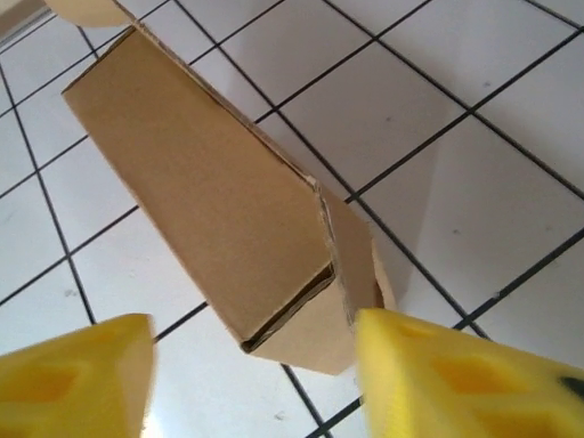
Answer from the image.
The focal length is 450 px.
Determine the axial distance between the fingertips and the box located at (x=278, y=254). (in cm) 4.7 cm.
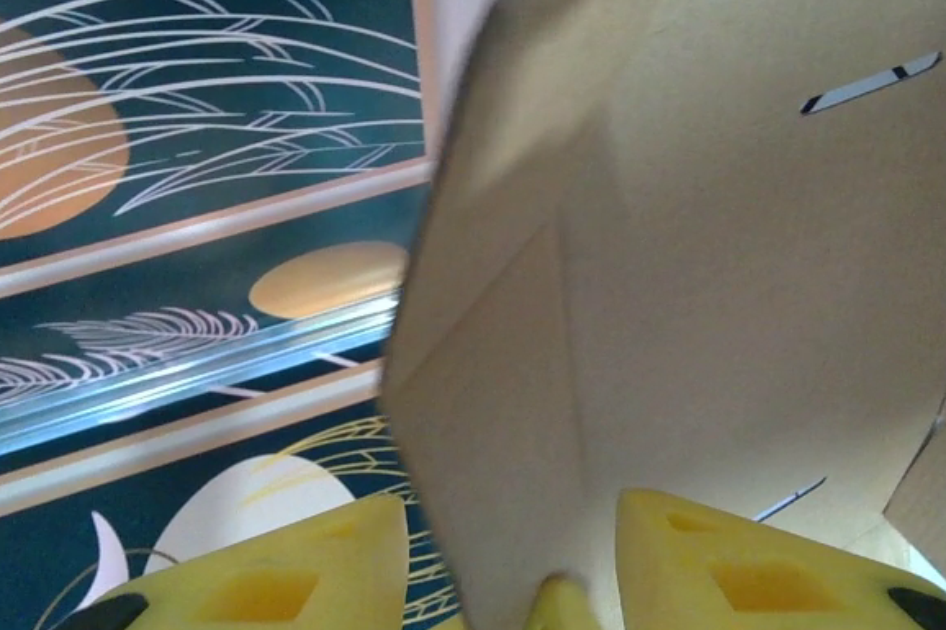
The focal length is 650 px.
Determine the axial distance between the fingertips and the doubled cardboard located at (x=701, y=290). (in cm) 6.1 cm.
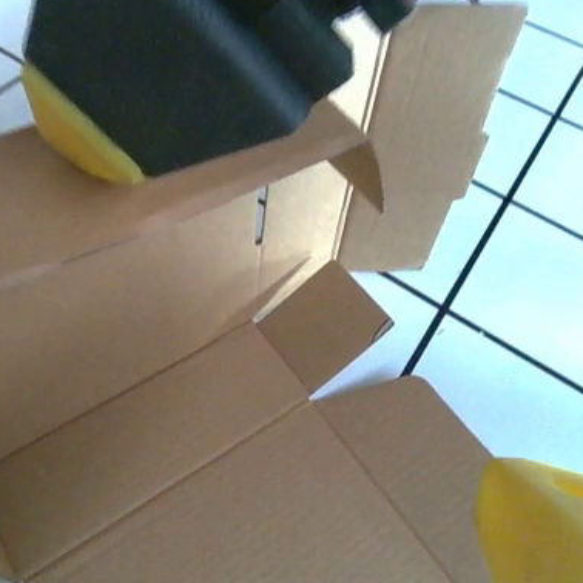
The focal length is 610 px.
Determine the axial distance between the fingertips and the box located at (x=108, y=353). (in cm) 14.1 cm.
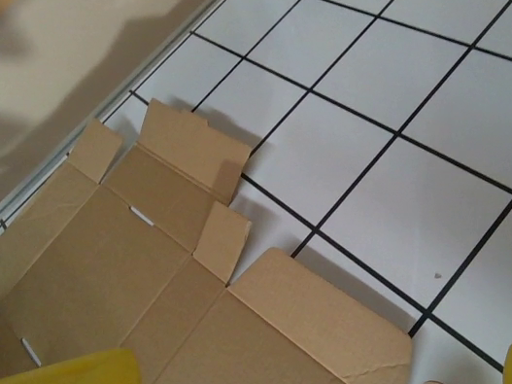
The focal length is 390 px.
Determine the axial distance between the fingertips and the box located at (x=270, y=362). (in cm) 12.2 cm.
